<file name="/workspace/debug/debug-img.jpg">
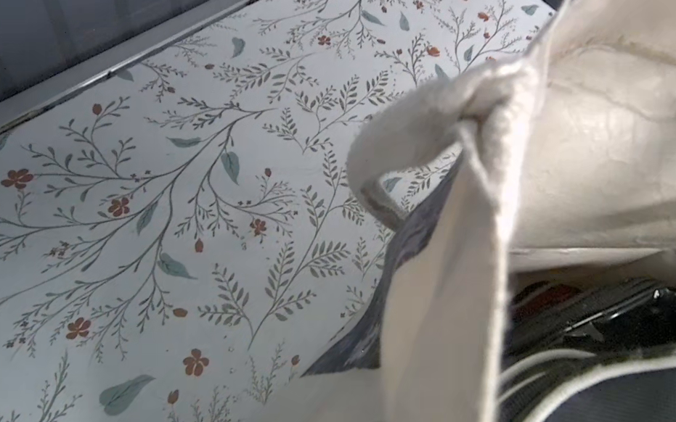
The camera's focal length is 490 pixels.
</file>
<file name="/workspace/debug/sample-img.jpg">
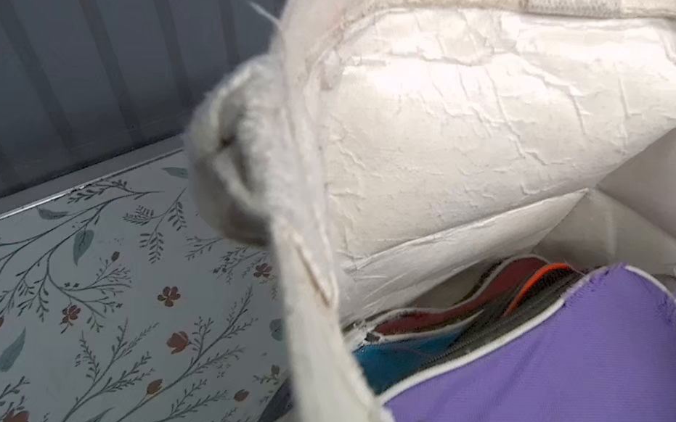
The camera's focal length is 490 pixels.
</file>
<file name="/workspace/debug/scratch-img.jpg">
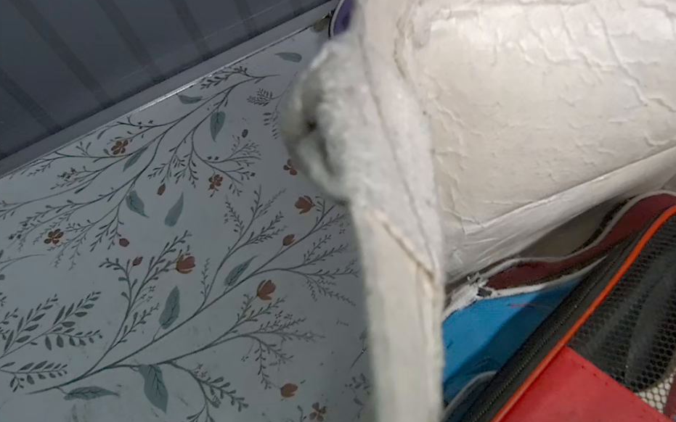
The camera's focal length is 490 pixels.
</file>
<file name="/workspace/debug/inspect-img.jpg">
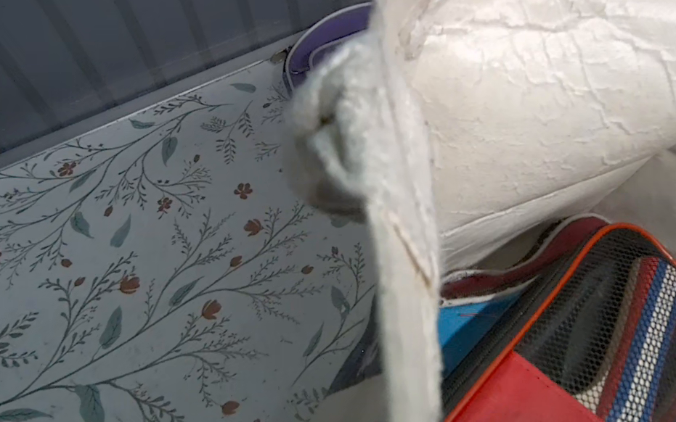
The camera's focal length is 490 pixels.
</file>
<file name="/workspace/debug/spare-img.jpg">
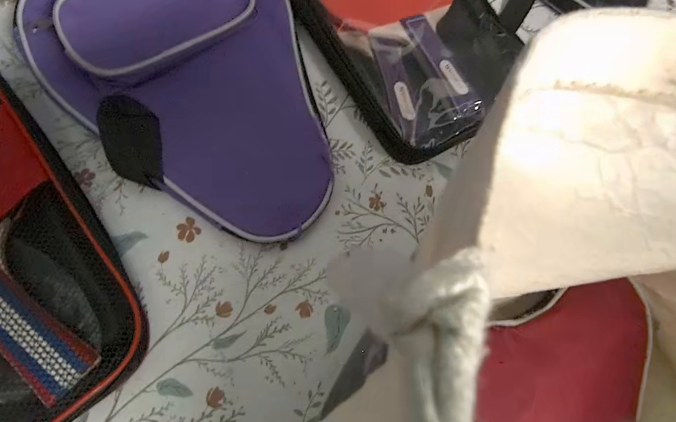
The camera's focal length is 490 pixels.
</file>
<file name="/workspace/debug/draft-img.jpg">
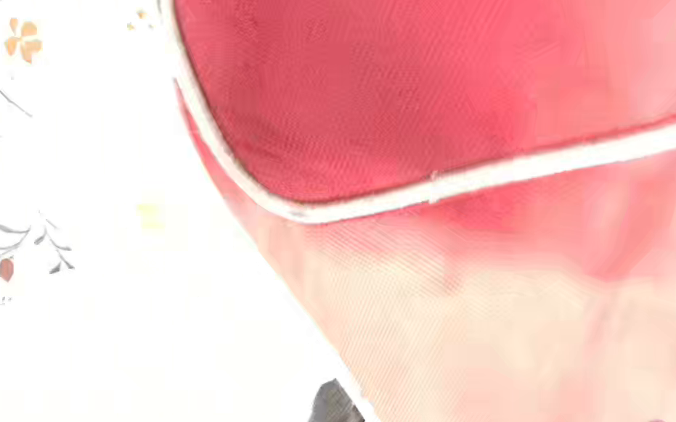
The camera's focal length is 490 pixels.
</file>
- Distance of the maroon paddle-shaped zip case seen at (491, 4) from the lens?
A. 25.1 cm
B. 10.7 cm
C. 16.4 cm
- B.
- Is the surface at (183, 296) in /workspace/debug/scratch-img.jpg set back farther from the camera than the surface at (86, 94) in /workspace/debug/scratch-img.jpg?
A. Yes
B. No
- B.
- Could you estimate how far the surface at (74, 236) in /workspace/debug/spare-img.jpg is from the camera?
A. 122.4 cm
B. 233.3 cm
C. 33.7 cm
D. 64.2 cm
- C.
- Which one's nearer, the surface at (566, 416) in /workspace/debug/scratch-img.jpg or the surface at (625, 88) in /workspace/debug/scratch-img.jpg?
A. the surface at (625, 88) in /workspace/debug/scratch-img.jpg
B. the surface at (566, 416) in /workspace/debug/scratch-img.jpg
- A.
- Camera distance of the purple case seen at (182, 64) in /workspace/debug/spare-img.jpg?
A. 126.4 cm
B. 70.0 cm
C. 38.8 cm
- C.
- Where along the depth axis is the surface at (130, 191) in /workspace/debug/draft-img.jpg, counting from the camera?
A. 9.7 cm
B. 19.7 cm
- B.
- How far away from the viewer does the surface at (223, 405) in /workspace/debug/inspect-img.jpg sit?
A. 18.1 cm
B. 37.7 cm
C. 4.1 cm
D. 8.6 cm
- B.
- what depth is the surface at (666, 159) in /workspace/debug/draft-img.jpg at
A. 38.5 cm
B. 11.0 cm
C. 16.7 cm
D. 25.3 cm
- B.
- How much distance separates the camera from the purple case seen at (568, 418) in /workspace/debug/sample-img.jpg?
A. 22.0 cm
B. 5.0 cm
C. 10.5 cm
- A.
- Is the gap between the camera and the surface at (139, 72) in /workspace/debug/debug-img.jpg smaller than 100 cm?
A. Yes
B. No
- A.
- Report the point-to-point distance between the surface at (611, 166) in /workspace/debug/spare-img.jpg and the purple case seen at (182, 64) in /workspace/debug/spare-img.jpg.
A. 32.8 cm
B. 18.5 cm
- A.
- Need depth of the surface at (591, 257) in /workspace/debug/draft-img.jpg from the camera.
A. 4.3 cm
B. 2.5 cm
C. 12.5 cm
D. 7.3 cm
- C.
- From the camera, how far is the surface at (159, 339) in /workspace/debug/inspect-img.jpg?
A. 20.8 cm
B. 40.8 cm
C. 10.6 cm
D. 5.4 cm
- B.
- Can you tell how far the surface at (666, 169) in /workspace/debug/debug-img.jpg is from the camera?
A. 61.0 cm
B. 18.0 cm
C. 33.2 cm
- B.
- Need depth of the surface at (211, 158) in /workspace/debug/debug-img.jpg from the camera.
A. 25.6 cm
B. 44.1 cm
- B.
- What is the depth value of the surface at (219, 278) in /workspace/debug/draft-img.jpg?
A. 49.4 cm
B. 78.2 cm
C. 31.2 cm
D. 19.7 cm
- D.
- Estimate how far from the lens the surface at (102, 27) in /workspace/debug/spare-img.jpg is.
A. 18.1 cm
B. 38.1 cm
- B.
